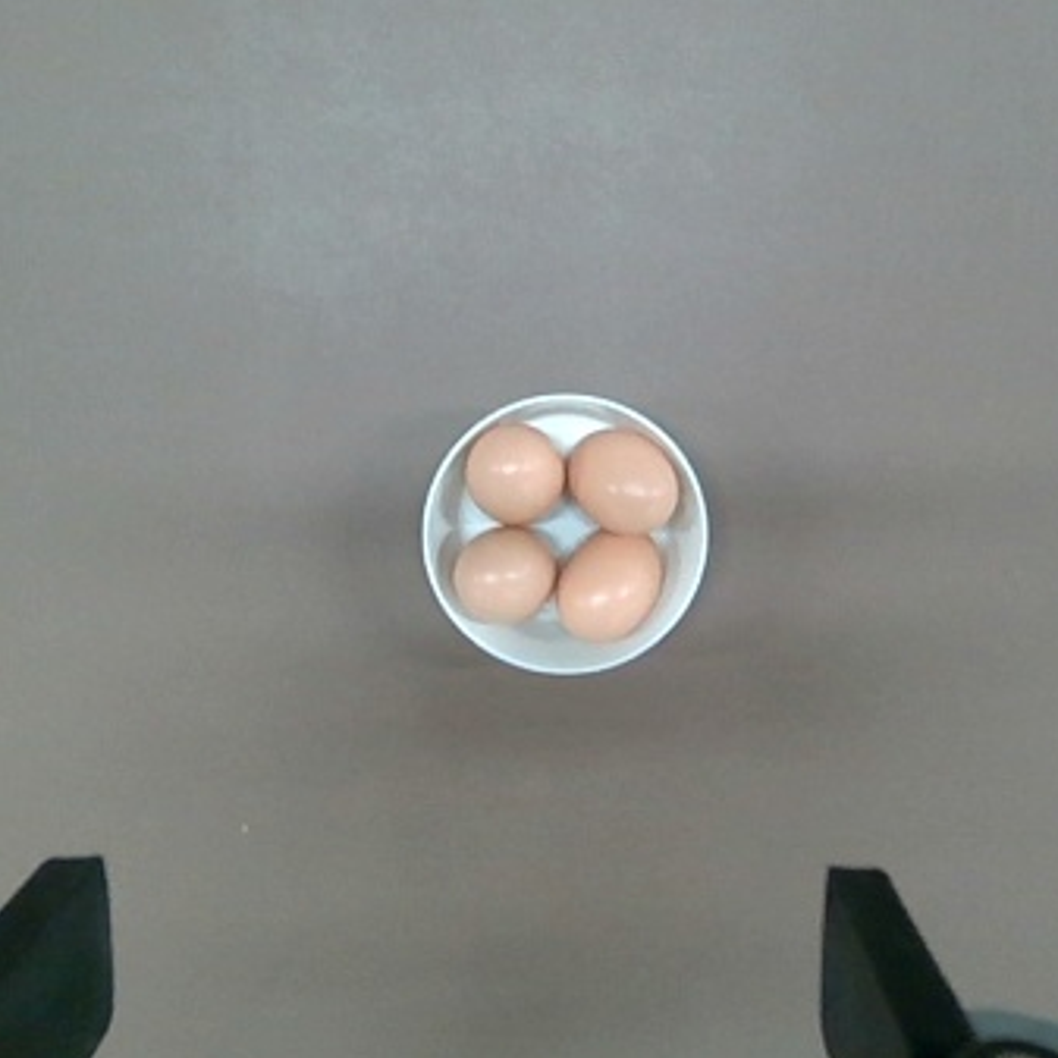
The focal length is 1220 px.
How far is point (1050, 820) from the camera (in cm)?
58.0
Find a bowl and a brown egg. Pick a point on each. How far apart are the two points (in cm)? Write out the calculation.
Bowl: pixel (538, 648), depth ~ 52.1 cm
Brown egg: pixel (607, 585), depth ~ 51.0 cm
Difference across the image ~ 4.0 cm
Depth difference = 52.1 - 51.0 = 1.1 cm
Distance = sqrt(difference across the image**2 + depth difference**2) = sqrt(4.0**2 + 1.1**2) = 4.1 cm
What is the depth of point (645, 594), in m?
0.52
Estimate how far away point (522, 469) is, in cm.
50.3
